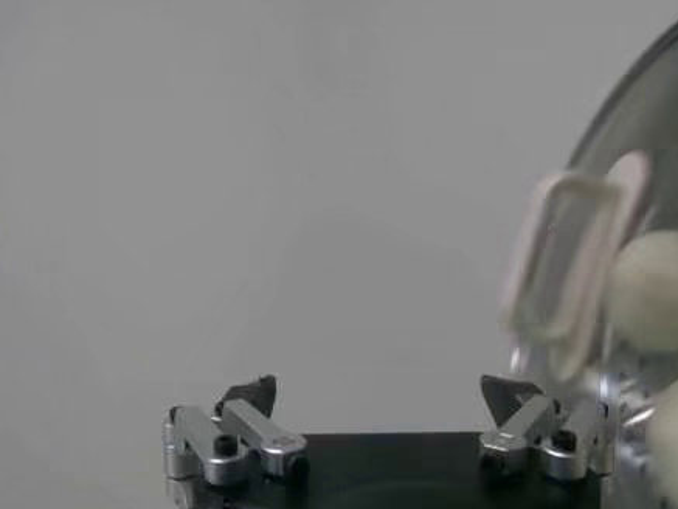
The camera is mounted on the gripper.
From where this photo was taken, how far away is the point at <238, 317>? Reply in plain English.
Relative to the camera, the point at <238, 317> sits at a depth of 58.6 centimeters.
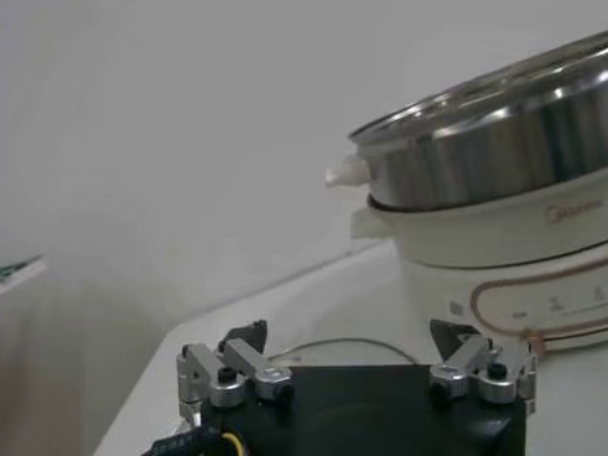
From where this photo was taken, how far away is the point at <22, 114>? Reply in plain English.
Relative to the camera, the point at <22, 114> sits at a depth of 69.2 centimeters.
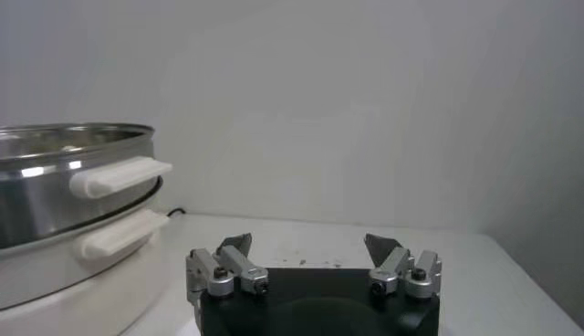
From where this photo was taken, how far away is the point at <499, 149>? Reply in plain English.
Relative to the camera, the point at <499, 149> sits at a depth of 52.4 centimeters.
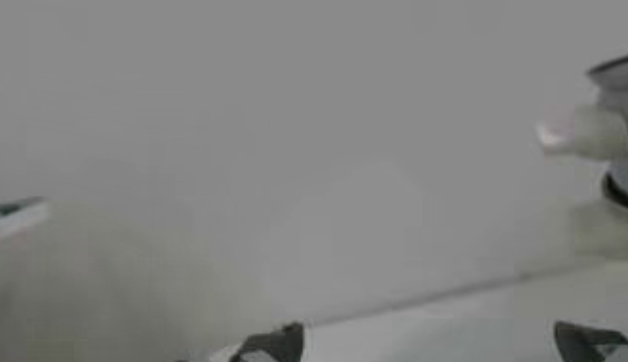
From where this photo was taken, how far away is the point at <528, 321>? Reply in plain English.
Relative to the camera, the point at <528, 321> sits at a depth of 55.2 centimeters.
